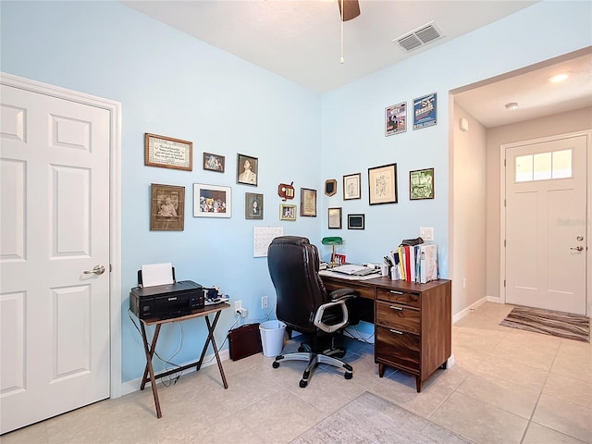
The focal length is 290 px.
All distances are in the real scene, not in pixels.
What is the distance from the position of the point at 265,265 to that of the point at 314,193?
111cm

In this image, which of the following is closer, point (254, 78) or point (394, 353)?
point (394, 353)

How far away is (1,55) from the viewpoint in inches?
67.6

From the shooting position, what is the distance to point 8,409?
172 cm

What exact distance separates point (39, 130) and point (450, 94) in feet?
10.3

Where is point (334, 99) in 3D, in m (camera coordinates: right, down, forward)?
(0.46, -1.48, 3.51)

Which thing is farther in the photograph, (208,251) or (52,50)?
(208,251)

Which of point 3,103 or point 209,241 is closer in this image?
point 3,103

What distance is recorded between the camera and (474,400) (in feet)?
6.61

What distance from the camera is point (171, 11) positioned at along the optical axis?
2.20 meters

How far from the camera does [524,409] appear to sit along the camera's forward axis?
191 centimetres

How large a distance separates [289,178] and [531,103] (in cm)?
325

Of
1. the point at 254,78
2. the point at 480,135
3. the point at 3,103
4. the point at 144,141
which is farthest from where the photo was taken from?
the point at 480,135

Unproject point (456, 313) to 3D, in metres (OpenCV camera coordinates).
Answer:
(2.07, 1.18, 3.76)

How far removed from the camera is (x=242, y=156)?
284 centimetres

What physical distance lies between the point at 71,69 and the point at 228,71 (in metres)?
1.23

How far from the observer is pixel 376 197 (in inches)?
121

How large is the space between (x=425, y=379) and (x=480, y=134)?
385 cm

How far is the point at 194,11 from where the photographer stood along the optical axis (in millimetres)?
2205

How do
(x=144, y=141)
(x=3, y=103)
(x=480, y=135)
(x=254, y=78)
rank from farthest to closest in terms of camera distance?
(x=480, y=135) → (x=254, y=78) → (x=144, y=141) → (x=3, y=103)

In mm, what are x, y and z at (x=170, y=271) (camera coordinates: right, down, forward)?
(-967, 382, 2246)

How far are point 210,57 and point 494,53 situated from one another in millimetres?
2376

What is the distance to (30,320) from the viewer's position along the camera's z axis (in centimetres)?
179
